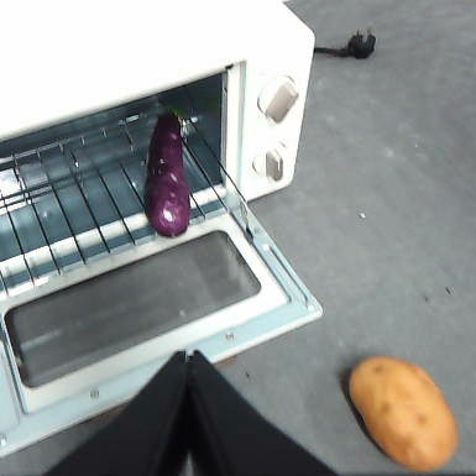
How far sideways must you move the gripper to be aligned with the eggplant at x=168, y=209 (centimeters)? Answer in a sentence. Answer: In the left-right direction, the eggplant at x=168, y=209 is displaced from the claw by 1.8 cm left.
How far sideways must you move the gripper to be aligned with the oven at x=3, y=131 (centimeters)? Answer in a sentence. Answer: In the left-right direction, the oven at x=3, y=131 is displaced from the claw by 13.4 cm left.
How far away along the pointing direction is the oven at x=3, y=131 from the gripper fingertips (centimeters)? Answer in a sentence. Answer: The along-axis distance from the fingertips to the oven at x=3, y=131 works out to 30.6 cm.
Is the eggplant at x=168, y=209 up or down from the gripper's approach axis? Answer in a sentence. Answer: In the gripper's own frame, the vertical direction toward the eggplant at x=168, y=209 is down.
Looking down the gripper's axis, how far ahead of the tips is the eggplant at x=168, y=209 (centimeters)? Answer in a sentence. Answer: Along where the gripper points, the separation between its tips and the eggplant at x=168, y=209 is 36.4 cm.
